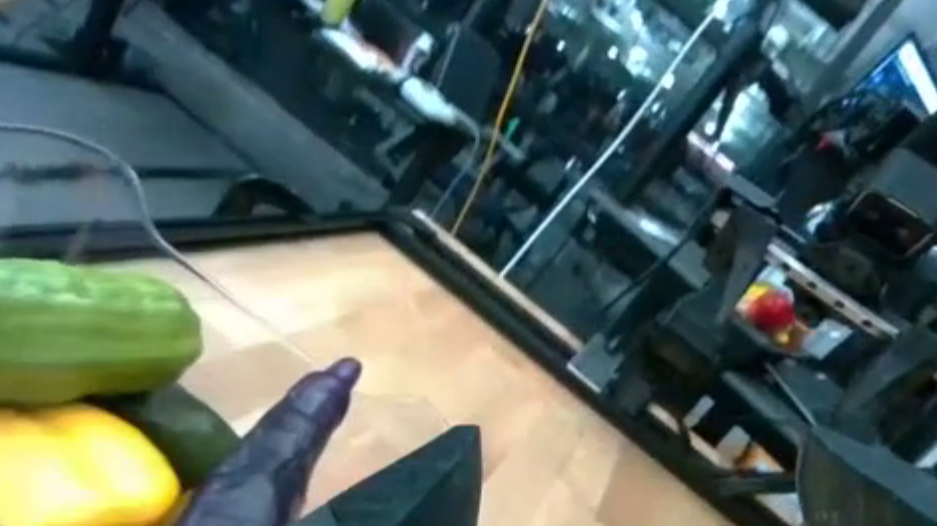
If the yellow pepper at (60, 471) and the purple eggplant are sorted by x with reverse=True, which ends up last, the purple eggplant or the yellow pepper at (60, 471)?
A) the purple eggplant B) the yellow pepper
B
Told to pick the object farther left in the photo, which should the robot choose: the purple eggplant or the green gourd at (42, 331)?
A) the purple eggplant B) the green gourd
B
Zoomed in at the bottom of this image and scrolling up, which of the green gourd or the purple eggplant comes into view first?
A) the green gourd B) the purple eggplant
B
